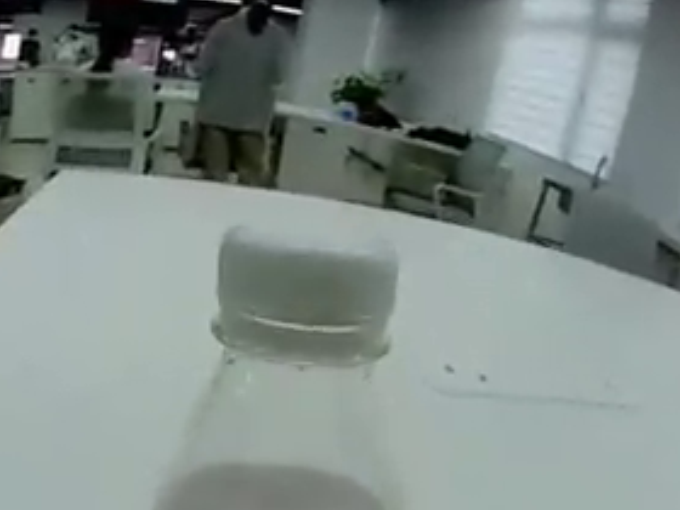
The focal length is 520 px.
Q1. More than 26 cm between the camera and the glossy white table near (620, 496)? Yes or no?
A1. yes

Q2. Range to the spot at (227, 499)? Measure in centimetres.
A2. 7.8 cm

Q3. Estimate the camera's range to the spot at (132, 469). Measure in centimetres.
A3. 26.2 cm

Q4. Determine whether the spot at (246, 95) is located at a distance greater than 100 cm from the camera. Yes or no?
A4. yes

Q5. Answer this for the image: the spot at (273, 52) closer to the camera than the spot at (571, 159)? Yes or no?
A5. yes

Q6. How far away does the spot at (132, 256) sit from the point where this was shot? Measure in centimetres.
A6. 54.7 cm

